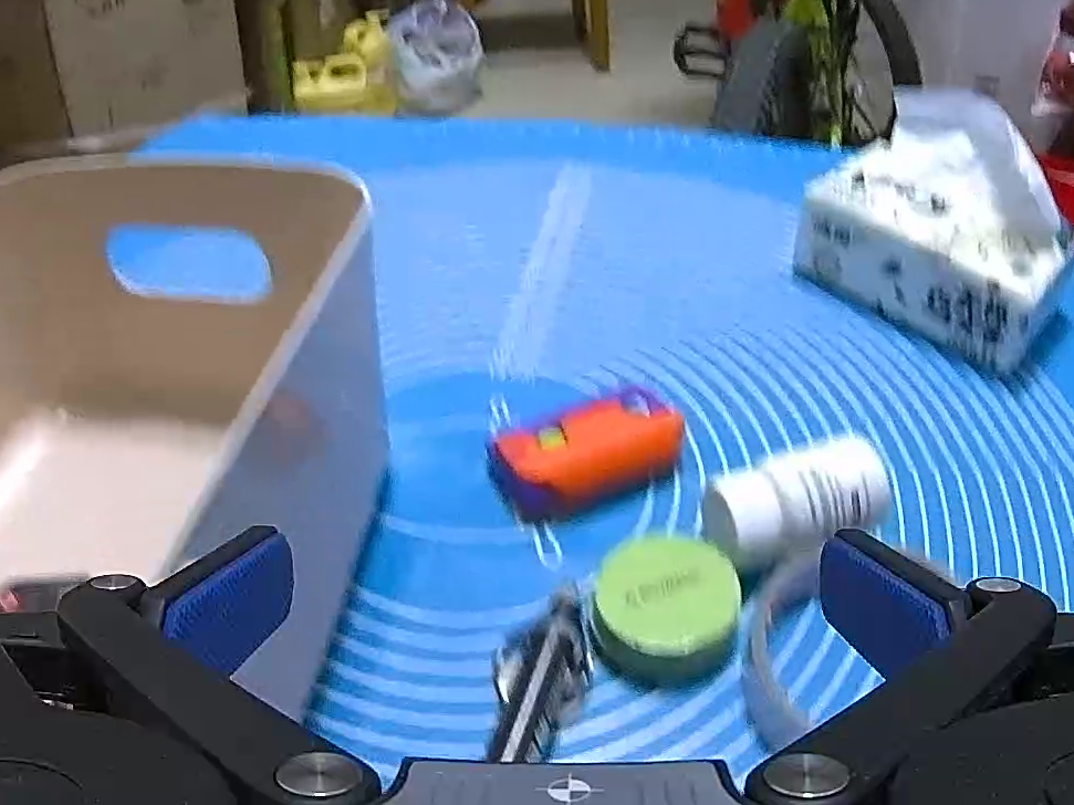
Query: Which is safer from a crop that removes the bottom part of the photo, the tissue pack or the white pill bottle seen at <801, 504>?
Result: the tissue pack
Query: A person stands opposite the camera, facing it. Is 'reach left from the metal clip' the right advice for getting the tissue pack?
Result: yes
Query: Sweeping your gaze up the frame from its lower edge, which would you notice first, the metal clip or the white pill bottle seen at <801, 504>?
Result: the metal clip
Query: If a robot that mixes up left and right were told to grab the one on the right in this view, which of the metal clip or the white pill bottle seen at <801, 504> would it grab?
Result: the metal clip
